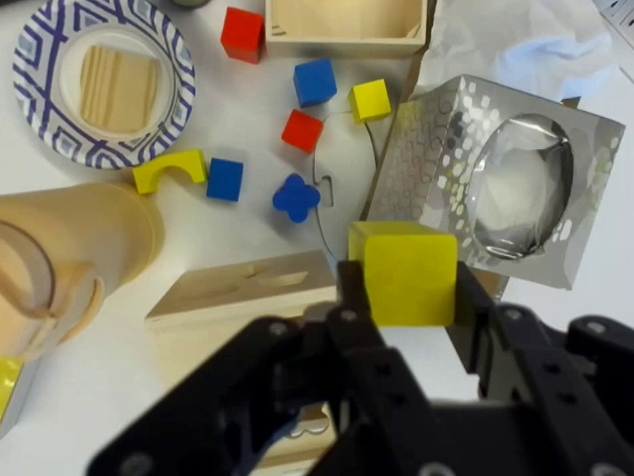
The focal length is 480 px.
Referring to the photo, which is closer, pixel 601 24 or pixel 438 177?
pixel 438 177

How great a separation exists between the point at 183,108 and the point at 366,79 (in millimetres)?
174

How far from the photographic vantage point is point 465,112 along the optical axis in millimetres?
291

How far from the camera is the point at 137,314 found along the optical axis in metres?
0.472

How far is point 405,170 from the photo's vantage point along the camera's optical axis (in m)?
0.344

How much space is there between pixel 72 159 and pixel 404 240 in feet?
1.178

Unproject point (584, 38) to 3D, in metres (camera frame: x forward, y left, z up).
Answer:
(0.403, -0.220, 0.165)

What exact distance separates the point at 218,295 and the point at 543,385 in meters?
0.300

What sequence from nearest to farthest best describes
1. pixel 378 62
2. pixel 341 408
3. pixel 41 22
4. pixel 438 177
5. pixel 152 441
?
pixel 152 441 < pixel 341 408 < pixel 438 177 < pixel 41 22 < pixel 378 62

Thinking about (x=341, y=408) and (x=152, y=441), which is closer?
(x=152, y=441)

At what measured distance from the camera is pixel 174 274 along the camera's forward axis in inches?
18.59

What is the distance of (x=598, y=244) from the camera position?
508 mm

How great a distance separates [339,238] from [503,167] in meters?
0.203

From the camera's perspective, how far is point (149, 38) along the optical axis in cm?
42.7

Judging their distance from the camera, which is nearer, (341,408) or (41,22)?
(341,408)

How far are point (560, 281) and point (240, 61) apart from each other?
0.329 meters

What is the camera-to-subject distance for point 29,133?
0.441 metres

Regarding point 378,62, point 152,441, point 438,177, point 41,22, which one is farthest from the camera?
point 378,62

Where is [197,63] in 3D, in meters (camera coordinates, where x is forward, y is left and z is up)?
(0.448, 0.111, 0.162)

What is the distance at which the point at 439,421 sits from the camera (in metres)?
0.081

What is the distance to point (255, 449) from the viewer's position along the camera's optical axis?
0.354 ft

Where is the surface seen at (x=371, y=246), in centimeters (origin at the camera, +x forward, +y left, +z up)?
(15.3, -1.7, -0.3)
